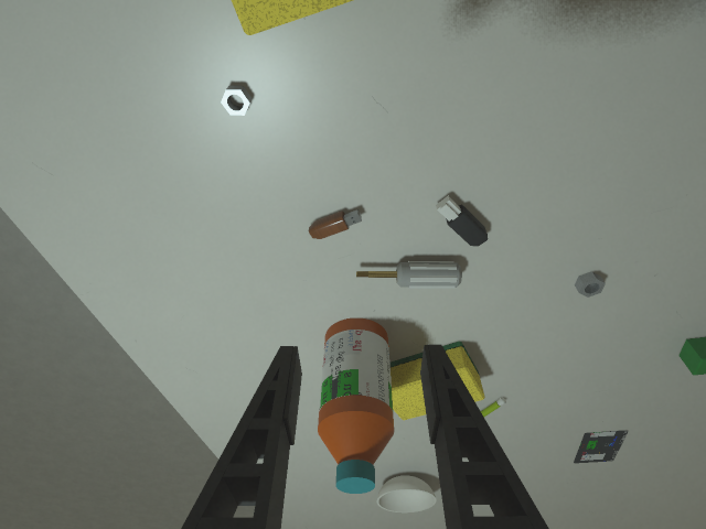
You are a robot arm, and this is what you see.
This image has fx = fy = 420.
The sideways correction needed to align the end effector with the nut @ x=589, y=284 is 20.8 cm right.
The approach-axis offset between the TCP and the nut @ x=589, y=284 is 19.2 cm.
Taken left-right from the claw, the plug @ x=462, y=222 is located 8.0 cm right.
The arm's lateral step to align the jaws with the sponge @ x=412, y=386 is 5.6 cm right.
